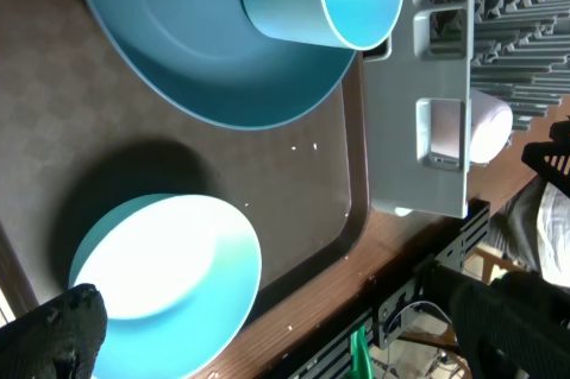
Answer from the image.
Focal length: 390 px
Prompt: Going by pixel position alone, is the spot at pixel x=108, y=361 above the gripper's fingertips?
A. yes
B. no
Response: B. no

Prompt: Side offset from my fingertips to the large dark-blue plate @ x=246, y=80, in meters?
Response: left by 0.020 meters

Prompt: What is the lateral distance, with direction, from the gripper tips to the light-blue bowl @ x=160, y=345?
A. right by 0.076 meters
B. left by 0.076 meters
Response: B. left by 0.076 meters

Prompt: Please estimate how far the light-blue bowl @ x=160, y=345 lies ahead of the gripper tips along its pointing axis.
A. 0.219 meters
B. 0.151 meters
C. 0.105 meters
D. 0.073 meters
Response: C. 0.105 meters

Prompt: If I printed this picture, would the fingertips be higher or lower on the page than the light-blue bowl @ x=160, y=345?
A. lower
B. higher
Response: B. higher

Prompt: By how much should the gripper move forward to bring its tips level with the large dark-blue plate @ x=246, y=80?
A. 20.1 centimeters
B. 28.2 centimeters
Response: A. 20.1 centimeters

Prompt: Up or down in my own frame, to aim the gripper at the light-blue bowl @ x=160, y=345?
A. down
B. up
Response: A. down

